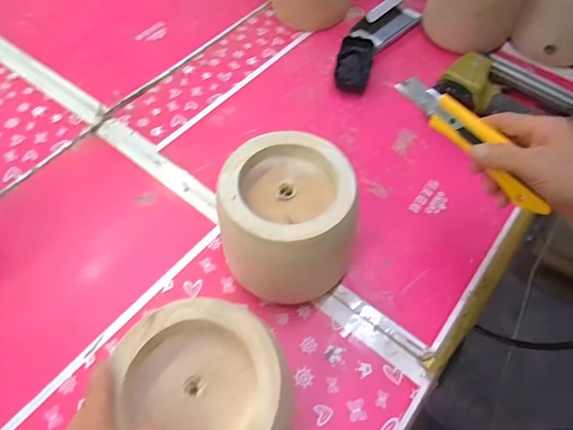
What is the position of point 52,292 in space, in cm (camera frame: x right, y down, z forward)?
(-25.6, 8.5, 45.0)

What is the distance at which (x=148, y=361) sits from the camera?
296 millimetres

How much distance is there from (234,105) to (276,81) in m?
0.084

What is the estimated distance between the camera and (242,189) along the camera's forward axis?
1.238 feet

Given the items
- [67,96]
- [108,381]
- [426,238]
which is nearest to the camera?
[108,381]

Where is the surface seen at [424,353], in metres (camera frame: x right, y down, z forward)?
(0.139, 0.140, 0.413)

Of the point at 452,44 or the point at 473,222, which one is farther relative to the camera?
the point at 452,44

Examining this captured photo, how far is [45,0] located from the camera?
0.758m

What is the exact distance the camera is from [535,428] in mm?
1037

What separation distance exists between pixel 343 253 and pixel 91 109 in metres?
0.422

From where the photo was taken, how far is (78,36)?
2.295 feet

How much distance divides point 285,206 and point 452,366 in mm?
961

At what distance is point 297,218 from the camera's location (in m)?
0.364

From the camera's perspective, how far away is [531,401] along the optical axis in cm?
105.0

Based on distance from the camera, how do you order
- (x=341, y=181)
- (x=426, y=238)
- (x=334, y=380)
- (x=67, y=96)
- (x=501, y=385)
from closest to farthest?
(x=341, y=181) → (x=334, y=380) → (x=426, y=238) → (x=67, y=96) → (x=501, y=385)

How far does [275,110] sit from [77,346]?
393 millimetres

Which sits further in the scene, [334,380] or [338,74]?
[338,74]

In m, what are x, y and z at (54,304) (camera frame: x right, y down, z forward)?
(-0.250, 0.097, 0.443)

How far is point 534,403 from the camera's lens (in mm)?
1047

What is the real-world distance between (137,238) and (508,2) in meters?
0.638

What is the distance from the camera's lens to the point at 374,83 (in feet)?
2.046

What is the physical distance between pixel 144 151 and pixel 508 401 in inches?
42.47

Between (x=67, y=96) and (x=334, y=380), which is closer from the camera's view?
(x=334, y=380)
